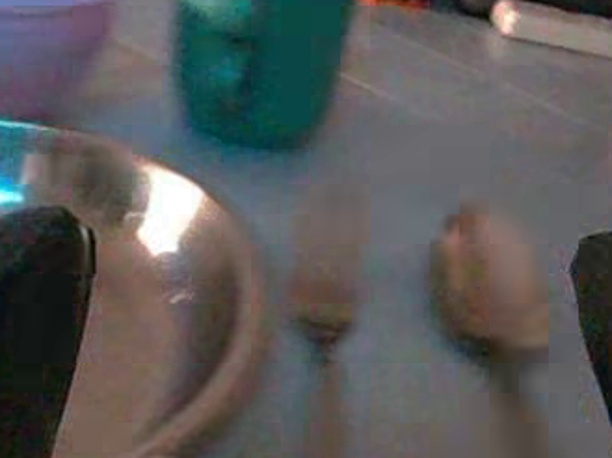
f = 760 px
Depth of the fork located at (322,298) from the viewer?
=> roughly 0.227 meters
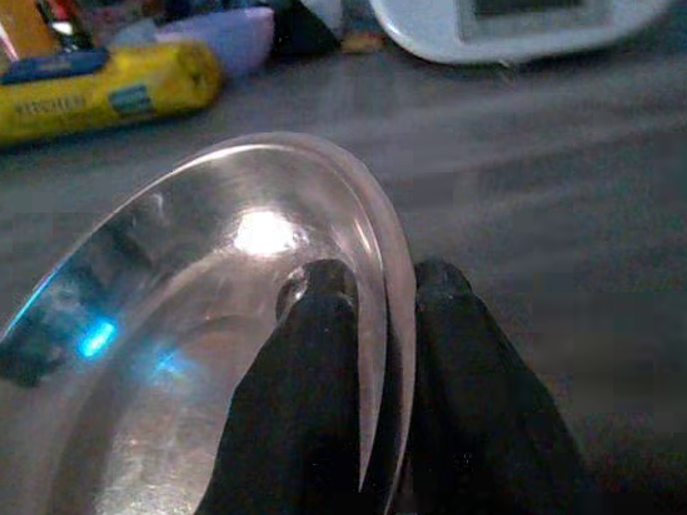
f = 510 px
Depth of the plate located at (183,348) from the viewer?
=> roughly 0.166 meters
